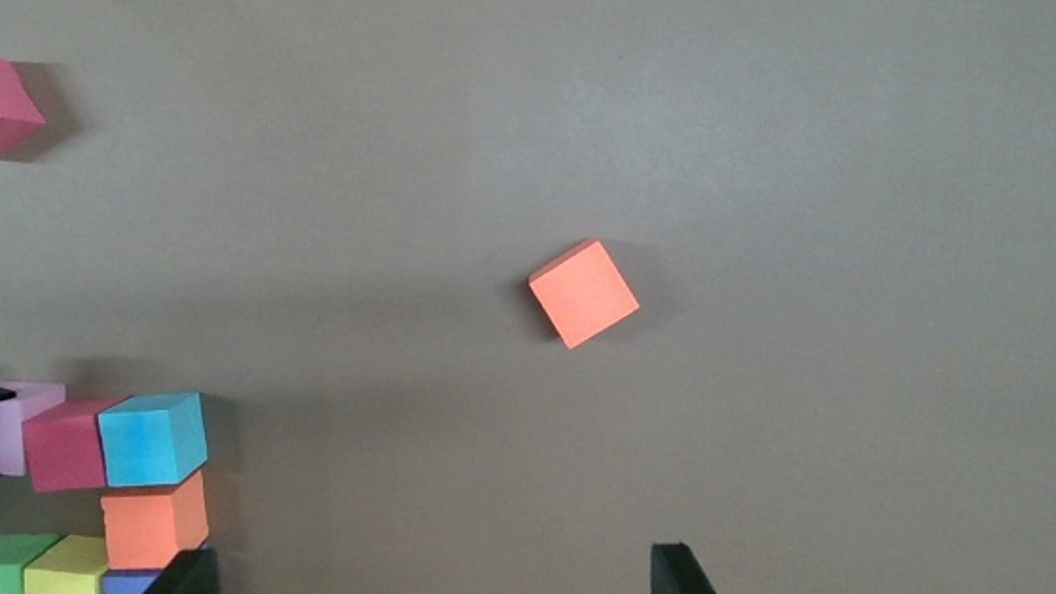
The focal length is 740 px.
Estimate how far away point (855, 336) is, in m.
0.603
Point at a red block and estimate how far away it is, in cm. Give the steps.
Location: (61, 439)
Edge pixels: (72, 401), (79, 488)
Apparent size = √((79 - 72)² + (488 - 401)²) = 87 px
Physical size ≈ 7.3 cm
Depth = focal length · physical size / apparent size = 740 · 7.3 / 87 = 62.1 cm
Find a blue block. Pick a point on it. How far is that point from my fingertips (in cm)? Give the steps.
Where the fingertips would meet: pixel (437, 557), depth ≈ 16.4 cm
Blue block: pixel (154, 443), depth ≈ 57.9 cm
Forward = object depth - fingertip depth = 57.9 - 16.4 = 41.5 cm
Right of the fingertips ≈ -25.2 cm
Down from the fingertips ≈ 6.2 cm
Straight-line distance = √(forward² + right² + down²) = √(41.5² + (-25.2)² + 6.2²) = 48.9 cm
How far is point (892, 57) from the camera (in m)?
0.577
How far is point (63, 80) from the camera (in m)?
0.609
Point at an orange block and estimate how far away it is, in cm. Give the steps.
Location: (581, 287)
Edge pixels: (561, 257), (605, 328)
Apparent size = √((605 - 561)² + (328 - 257)²) = 84 px
Physical size ≈ 6.3 cm
Depth = focal length · physical size / apparent size = 740 · 6.3 / 84 = 55.5 cm
